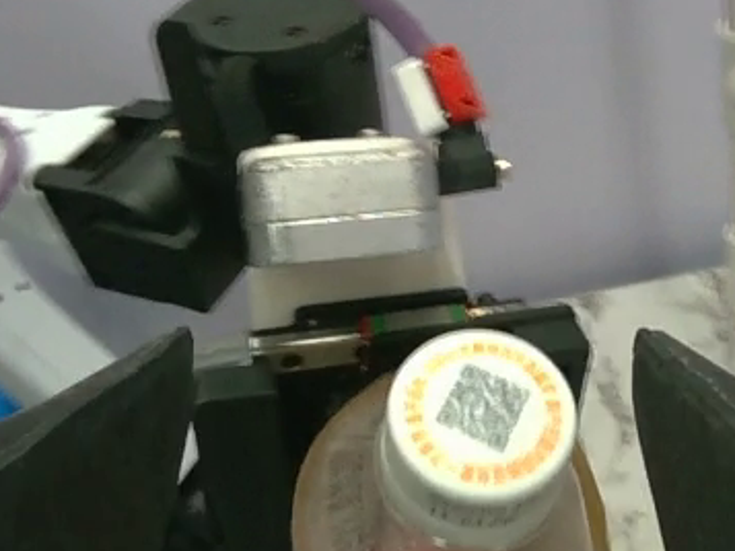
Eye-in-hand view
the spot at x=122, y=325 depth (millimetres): 866
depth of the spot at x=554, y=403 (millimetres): 120
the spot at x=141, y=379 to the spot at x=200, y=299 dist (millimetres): 191
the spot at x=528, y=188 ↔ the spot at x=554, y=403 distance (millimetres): 638
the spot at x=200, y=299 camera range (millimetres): 316
